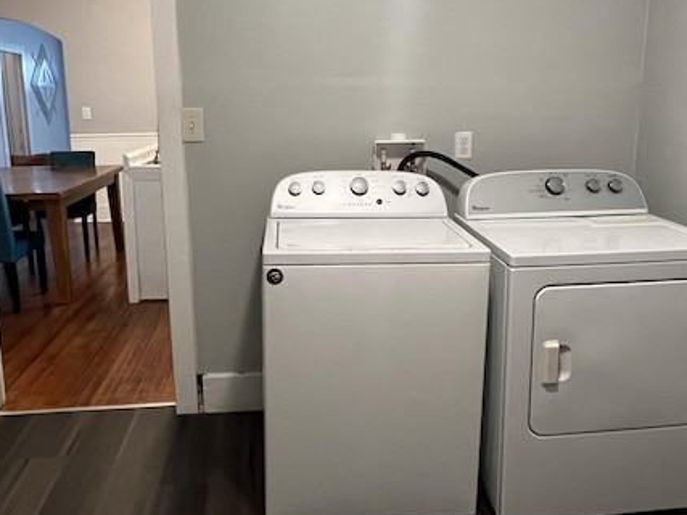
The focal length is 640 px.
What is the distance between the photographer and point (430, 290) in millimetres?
1702

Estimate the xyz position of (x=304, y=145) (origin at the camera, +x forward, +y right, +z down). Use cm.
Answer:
(232, -14, -41)

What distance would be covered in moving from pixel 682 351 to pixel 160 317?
271 centimetres

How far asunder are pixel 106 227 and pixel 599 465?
5.34 metres

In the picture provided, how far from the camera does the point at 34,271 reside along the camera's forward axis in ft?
14.8

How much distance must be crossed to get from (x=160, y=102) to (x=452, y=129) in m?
1.06

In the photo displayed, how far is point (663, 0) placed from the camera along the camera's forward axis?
7.23 feet

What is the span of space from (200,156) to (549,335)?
4.41 feet

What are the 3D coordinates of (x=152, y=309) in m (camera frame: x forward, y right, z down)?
(3.76, -1.11, 0.30)

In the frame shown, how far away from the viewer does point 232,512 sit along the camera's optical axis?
1.93m

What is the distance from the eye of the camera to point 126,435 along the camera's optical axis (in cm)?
237

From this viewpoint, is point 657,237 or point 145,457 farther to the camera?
point 145,457

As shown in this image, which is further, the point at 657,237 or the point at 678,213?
the point at 678,213

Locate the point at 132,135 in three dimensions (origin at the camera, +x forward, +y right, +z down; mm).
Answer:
(6254, -2060, -1195)

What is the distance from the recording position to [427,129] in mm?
2341

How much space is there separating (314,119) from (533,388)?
120cm

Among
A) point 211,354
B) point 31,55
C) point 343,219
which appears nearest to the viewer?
point 343,219

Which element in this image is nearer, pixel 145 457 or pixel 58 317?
pixel 145 457

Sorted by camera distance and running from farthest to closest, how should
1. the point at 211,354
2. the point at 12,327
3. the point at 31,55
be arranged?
the point at 31,55
the point at 12,327
the point at 211,354

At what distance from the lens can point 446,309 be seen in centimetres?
172

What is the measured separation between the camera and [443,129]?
92.3 inches

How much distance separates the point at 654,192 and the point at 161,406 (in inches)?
81.6

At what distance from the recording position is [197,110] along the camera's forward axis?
224 centimetres
